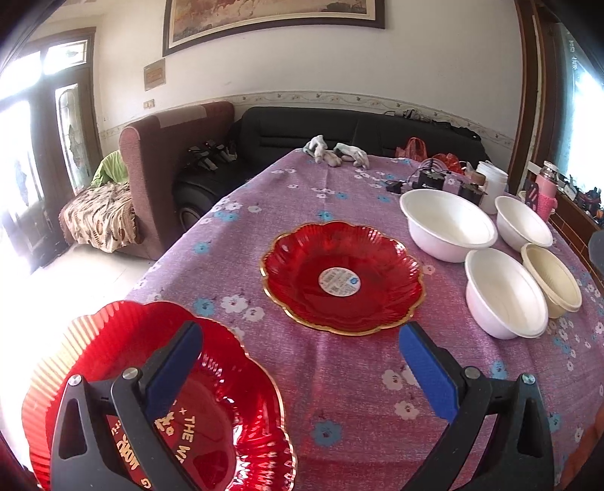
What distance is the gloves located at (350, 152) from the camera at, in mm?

587

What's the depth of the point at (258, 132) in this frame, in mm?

1448

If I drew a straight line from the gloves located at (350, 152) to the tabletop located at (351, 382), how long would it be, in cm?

58.1

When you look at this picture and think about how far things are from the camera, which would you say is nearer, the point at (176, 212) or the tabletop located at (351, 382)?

tabletop located at (351, 382)

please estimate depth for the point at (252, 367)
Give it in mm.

131

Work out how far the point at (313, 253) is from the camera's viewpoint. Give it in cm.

27.4

